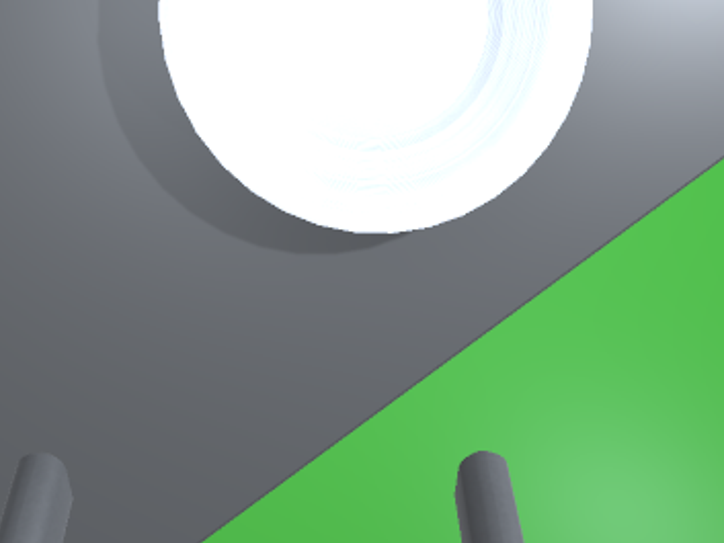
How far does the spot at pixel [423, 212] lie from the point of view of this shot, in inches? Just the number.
14.3
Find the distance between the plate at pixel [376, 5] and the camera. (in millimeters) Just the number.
361
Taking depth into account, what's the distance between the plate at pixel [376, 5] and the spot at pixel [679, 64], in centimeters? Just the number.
13.0
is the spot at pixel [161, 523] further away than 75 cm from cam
No.
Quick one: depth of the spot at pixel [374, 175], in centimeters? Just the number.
36.3
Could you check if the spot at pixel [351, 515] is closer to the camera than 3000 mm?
Yes.
